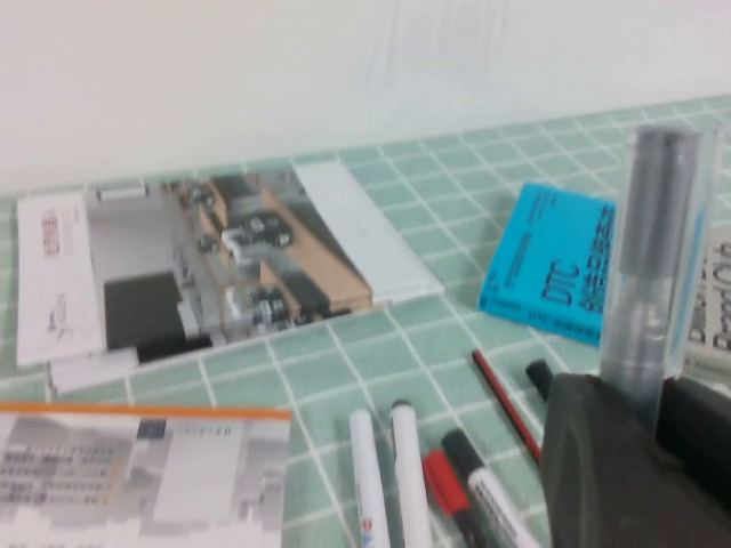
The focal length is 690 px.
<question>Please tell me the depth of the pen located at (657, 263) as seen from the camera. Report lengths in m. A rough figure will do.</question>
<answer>roughly 0.09 m</answer>
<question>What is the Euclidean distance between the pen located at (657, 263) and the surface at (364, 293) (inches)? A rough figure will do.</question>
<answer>roughly 17 in</answer>
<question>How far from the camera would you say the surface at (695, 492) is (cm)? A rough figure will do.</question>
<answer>roughly 9 cm</answer>
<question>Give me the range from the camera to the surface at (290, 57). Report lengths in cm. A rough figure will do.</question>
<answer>roughly 61 cm</answer>
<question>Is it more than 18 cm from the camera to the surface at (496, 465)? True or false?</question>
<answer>true</answer>
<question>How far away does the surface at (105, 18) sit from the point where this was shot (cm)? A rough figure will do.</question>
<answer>roughly 54 cm</answer>
